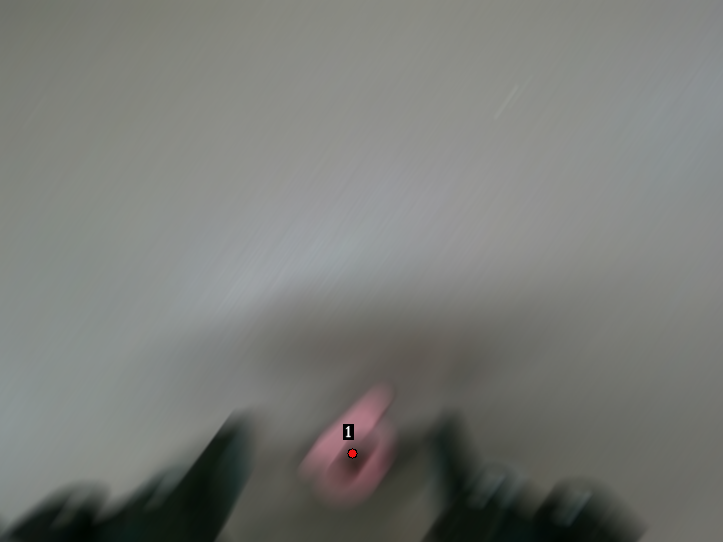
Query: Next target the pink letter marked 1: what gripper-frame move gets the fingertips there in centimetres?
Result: 0.6 cm to the right / 0.1 cm down / 0.7 cm back.
